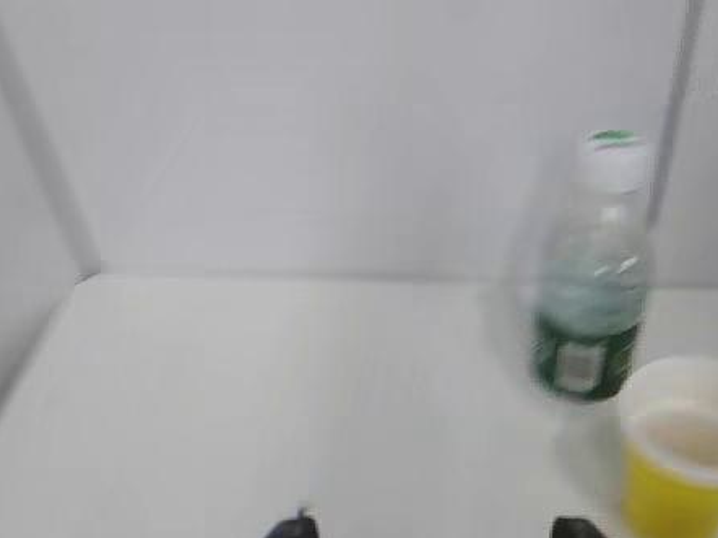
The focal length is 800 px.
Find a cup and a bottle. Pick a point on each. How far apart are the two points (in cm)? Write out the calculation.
Cup: pixel (702, 426), depth ≈ 39.8 cm
Bottle: pixel (595, 280), depth ≈ 40.4 cm
Gap in the image plane ≈ 9.0 cm
Depth gap = 40.4 - 39.8 = 0.6 cm
Straight-line distance = √(gap in the image plane² + depth gap²) = √(9.0² + 0.6²) = 9.0 cm
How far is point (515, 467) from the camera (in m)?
0.45
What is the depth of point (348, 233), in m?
0.55
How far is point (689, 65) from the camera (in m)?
0.45
